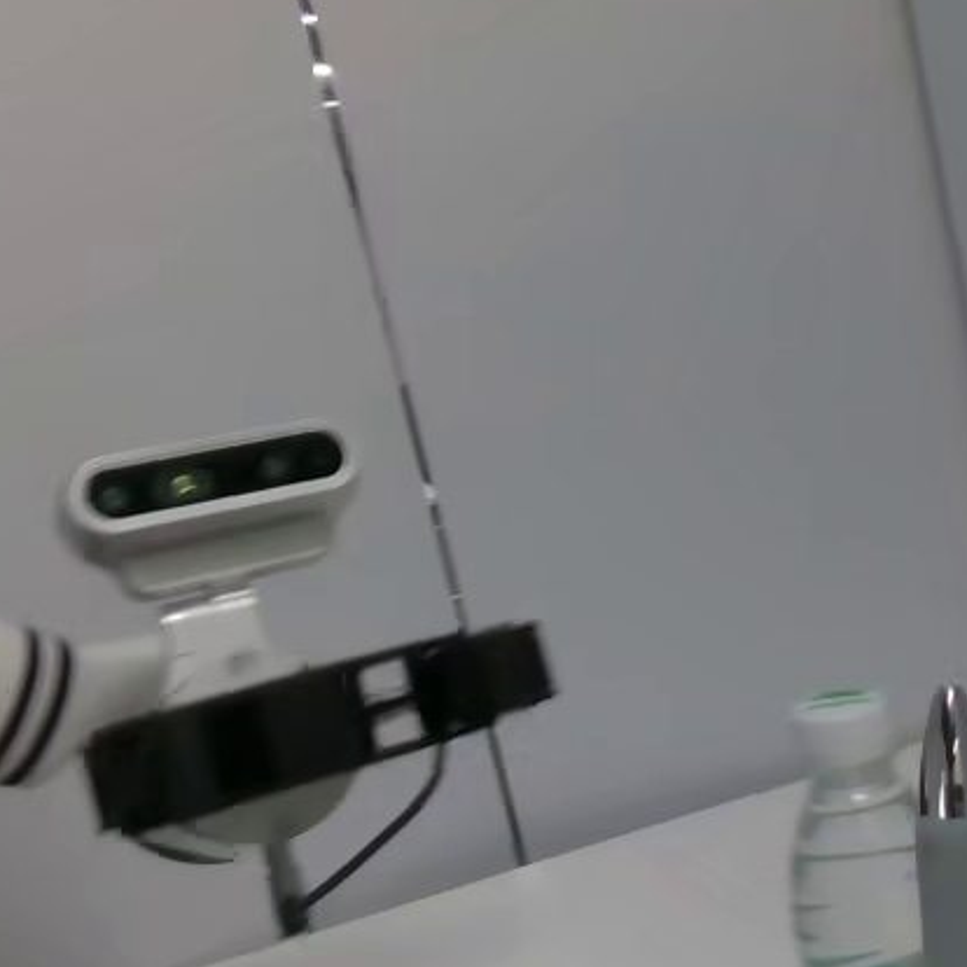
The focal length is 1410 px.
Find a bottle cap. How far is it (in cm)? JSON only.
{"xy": [844, 727], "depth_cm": 45.5}
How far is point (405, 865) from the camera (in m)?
0.860
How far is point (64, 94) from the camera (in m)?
0.773
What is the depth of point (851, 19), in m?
0.864
